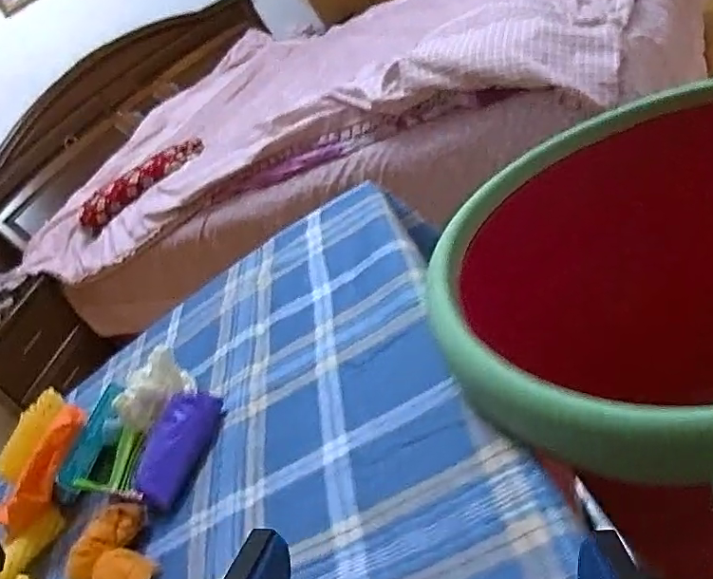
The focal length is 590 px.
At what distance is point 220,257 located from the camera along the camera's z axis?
130.8cm

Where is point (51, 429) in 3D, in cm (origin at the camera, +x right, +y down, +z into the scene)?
(-21.2, 8.6, 35.6)

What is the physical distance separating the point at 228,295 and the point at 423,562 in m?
0.340

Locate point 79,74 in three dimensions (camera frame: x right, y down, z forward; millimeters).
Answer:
(-1257, -1000, 2314)

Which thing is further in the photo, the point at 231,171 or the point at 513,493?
the point at 231,171

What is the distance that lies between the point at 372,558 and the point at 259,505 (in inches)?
3.07

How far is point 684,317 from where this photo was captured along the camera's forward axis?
344 millimetres

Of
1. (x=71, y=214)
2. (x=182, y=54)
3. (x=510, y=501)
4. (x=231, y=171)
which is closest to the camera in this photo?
(x=510, y=501)

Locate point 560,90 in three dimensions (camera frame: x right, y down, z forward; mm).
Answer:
(257, -270, 710)

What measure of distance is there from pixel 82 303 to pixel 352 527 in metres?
1.871

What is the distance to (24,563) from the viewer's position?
0.325 metres

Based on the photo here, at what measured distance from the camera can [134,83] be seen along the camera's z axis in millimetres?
2528

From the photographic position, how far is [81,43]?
2.376 m

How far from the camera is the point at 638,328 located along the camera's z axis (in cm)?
35.2

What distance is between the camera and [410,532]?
0.199 m

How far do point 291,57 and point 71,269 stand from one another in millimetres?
1234

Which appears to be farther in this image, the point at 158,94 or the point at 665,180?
the point at 158,94

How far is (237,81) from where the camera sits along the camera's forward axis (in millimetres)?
2441

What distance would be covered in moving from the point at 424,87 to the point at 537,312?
60.8 cm

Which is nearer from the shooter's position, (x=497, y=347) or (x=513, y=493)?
(x=513, y=493)

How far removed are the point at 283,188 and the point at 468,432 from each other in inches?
36.81

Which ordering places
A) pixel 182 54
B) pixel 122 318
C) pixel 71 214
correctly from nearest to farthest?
pixel 122 318 < pixel 71 214 < pixel 182 54

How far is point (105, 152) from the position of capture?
2.353 meters
